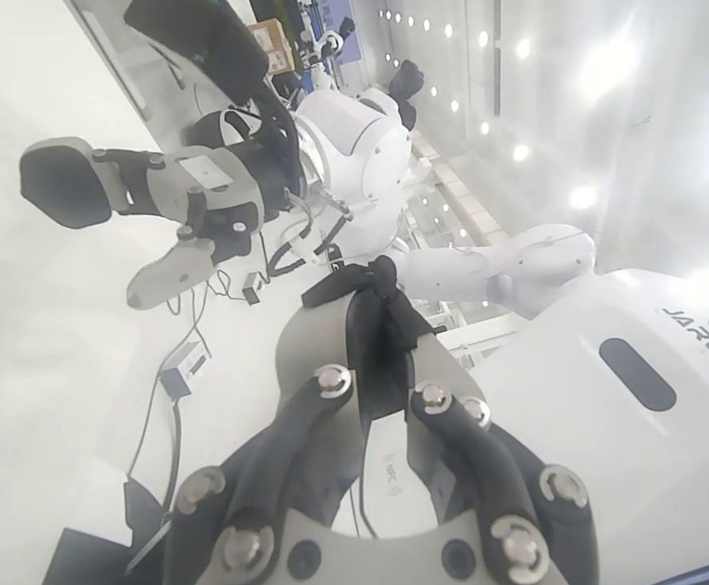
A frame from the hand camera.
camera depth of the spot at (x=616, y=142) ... 3.92 m
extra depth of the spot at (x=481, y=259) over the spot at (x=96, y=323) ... 0.11 m
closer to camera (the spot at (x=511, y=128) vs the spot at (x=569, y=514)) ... the spot at (x=569, y=514)
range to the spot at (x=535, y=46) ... 4.51 m
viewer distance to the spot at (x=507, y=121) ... 5.36 m
